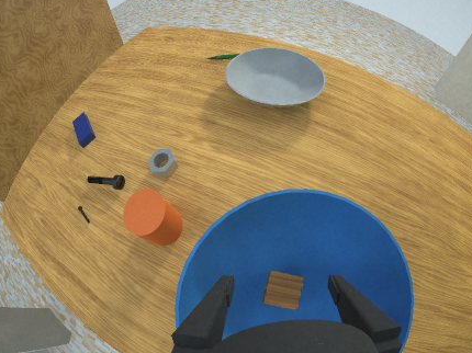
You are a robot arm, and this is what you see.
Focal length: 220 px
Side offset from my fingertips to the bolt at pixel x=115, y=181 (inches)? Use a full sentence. The side-to-side move that centers the gripper on the bolt at pixel x=115, y=181 is 7.7 inches to the left.
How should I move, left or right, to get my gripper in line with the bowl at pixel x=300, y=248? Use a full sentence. The side of the gripper that the bowl at pixel x=300, y=248 is on is the right.
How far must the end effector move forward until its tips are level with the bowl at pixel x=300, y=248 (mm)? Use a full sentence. Depth-wise, along the approach, the bowl at pixel x=300, y=248 lies in front of the fingers by 86 millimeters.
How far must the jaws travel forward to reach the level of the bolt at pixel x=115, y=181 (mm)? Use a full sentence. Moving straight along its axis, the tool tip reaches the level of the bolt at pixel x=115, y=181 after 109 millimeters.
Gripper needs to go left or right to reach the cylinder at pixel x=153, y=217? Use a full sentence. To line up with the cylinder at pixel x=153, y=217, the gripper must shift left.
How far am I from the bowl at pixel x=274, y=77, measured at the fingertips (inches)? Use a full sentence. The bowl at pixel x=274, y=77 lies roughly 12.4 inches from the fingertips.
